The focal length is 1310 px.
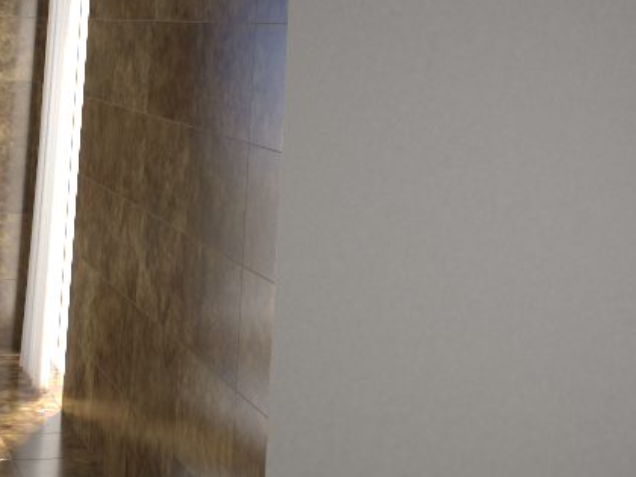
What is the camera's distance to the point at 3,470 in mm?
5463

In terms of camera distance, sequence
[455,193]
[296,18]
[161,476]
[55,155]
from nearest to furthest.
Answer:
1. [296,18]
2. [455,193]
3. [161,476]
4. [55,155]

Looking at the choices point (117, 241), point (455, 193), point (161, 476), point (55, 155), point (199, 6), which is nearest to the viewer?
point (455, 193)

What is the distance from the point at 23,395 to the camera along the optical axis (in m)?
6.50

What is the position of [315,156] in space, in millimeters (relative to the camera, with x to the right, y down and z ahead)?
(-5, -227, 3774)

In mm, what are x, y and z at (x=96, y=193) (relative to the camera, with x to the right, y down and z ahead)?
(-965, -186, 5808)

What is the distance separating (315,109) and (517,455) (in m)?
1.17

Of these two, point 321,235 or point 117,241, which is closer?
point 321,235

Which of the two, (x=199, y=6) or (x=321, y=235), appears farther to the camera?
(x=199, y=6)

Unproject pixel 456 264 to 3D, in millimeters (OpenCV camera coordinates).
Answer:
(395, 62, 3988)

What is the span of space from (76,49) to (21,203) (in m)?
0.91

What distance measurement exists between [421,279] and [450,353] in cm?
23

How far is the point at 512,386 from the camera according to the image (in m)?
4.12

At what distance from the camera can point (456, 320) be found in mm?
4014

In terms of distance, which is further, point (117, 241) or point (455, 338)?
point (117, 241)

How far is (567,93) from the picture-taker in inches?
160

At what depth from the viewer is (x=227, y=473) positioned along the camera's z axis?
4142 mm

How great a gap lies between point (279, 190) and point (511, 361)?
88 centimetres

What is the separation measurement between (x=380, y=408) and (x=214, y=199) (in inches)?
32.5

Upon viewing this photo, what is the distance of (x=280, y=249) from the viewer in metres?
3.78

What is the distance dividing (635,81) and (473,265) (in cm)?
77

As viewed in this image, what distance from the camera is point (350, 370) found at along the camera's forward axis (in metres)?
3.91

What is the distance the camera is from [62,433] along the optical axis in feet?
19.6
